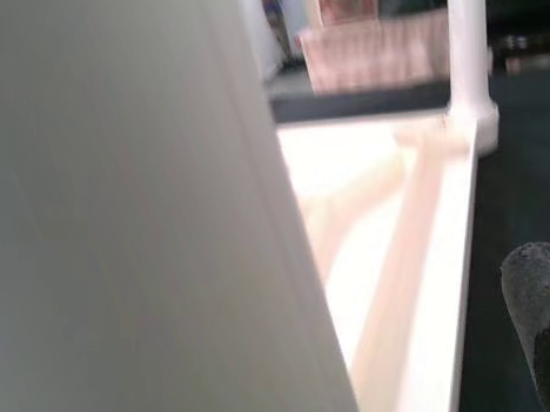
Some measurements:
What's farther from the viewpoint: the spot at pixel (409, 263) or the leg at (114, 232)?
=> The spot at pixel (409, 263)
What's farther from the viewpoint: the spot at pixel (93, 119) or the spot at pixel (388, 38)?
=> The spot at pixel (388, 38)
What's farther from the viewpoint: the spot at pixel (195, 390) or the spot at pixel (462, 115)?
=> The spot at pixel (462, 115)
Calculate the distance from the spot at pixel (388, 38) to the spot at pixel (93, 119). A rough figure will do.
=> About 116 cm
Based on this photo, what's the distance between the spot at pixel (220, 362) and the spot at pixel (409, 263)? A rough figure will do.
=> About 28 cm
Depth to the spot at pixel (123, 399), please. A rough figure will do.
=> About 6 cm
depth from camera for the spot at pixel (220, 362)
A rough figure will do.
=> About 7 cm
